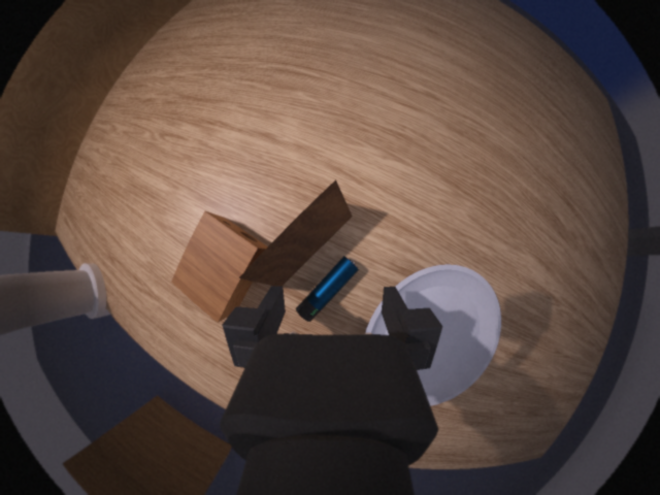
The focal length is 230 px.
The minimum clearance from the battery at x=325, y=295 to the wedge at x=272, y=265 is 21 mm.
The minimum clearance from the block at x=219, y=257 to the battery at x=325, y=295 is 49 mm.
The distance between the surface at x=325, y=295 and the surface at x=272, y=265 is 52 mm.
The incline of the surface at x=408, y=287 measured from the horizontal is 37°.
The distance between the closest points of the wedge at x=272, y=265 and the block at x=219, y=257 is 7 mm.
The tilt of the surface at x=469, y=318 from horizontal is 0°.
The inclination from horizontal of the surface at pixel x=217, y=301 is 0°.
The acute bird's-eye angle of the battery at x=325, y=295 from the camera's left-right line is 48°.
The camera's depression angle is 87°.
